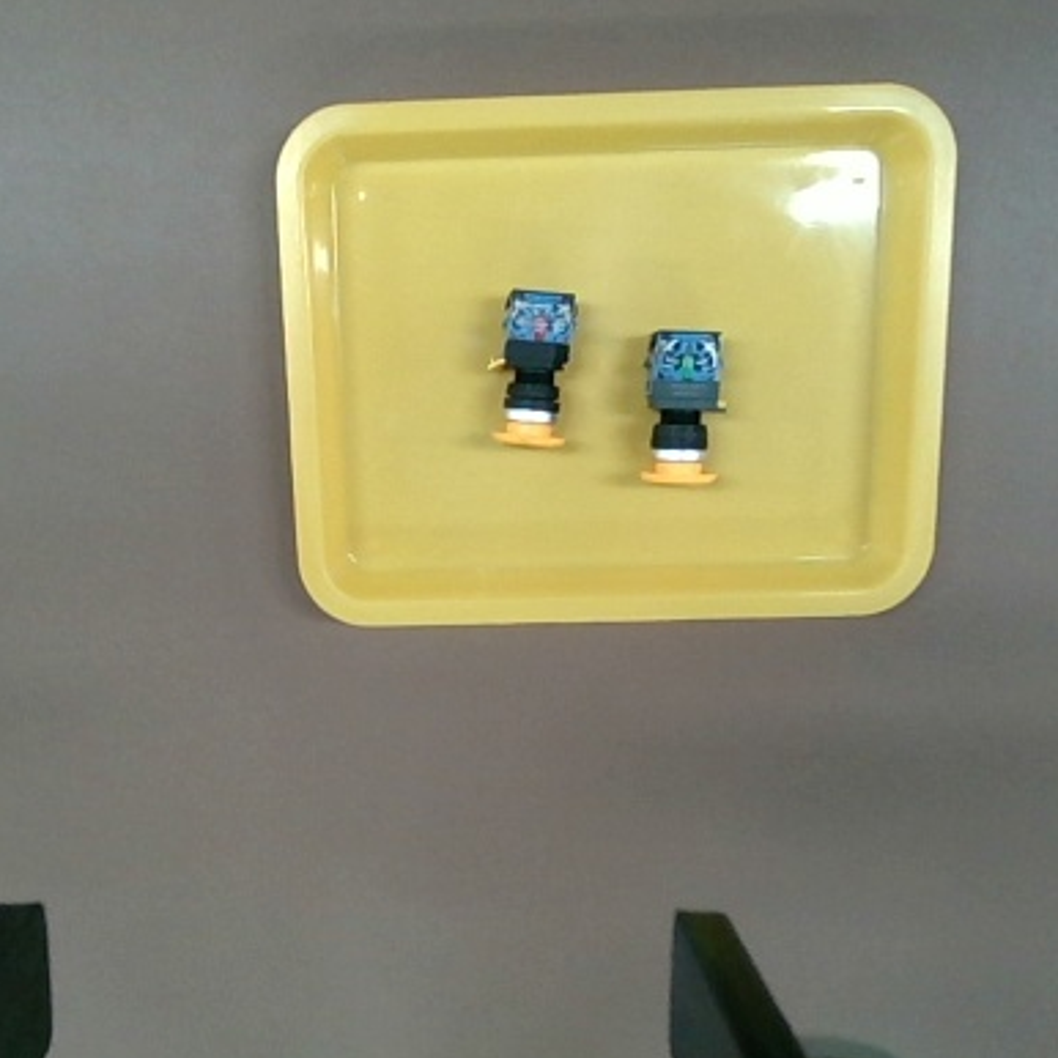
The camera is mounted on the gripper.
For the yellow tray at (777,217), the width is 331 mm.
From the viewpoint of this photo, the yellow tray at (777,217) is 546 mm away.
